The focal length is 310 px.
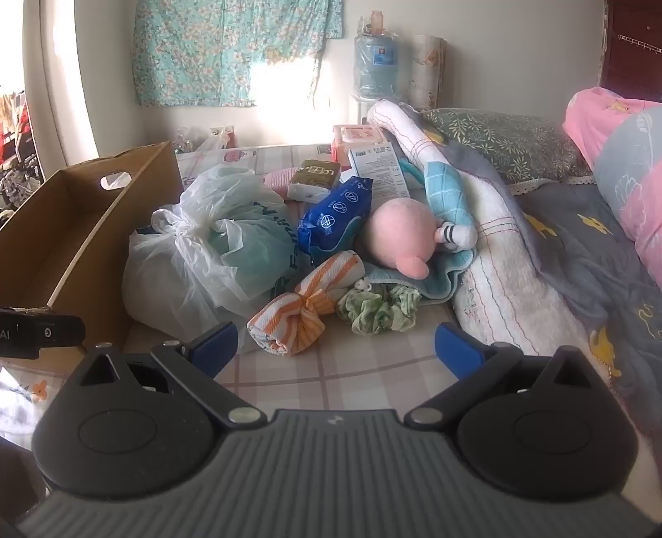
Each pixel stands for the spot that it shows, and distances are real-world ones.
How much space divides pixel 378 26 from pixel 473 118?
1.275 m

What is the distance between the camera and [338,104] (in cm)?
182.9

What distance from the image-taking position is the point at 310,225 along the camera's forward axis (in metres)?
0.312

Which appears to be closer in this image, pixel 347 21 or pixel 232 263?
pixel 232 263

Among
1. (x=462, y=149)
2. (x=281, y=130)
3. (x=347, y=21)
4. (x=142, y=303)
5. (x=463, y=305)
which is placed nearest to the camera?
(x=142, y=303)

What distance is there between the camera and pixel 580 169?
0.560 metres

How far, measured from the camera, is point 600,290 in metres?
0.273

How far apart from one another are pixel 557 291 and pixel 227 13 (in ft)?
6.780

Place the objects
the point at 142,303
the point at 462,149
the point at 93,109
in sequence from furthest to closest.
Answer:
1. the point at 93,109
2. the point at 462,149
3. the point at 142,303

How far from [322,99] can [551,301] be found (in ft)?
6.136

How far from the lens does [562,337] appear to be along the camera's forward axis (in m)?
0.230

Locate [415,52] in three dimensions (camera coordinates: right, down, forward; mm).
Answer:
(475, -1211, 1539)

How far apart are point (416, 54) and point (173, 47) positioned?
151.9 cm

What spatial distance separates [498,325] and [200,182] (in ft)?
1.131

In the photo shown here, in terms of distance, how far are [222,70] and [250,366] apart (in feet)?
6.357

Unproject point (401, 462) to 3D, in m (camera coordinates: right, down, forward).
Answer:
(0.011, 0.036, 0.043)

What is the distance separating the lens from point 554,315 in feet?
0.843

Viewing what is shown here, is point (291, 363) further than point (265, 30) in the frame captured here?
No

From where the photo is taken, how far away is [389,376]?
0.865ft

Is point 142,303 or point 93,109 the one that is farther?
point 93,109

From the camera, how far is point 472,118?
0.553 metres

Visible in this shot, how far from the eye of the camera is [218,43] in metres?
1.490

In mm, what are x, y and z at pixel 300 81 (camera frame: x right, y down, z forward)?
(-224, -1071, 1710)
